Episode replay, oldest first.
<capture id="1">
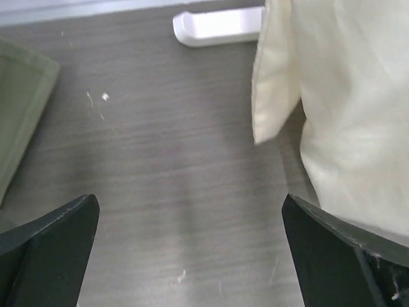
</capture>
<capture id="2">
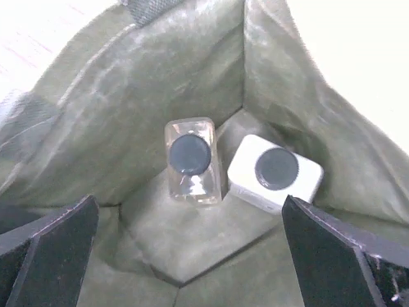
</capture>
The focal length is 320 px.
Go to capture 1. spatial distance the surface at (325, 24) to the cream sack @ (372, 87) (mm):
41
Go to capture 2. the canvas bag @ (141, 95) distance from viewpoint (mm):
249
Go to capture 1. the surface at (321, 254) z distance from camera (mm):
106
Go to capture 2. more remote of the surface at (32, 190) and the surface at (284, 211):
surface at (32, 190)
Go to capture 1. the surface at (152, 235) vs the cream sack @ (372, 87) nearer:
cream sack @ (372, 87)
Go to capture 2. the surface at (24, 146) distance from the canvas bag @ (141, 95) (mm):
96
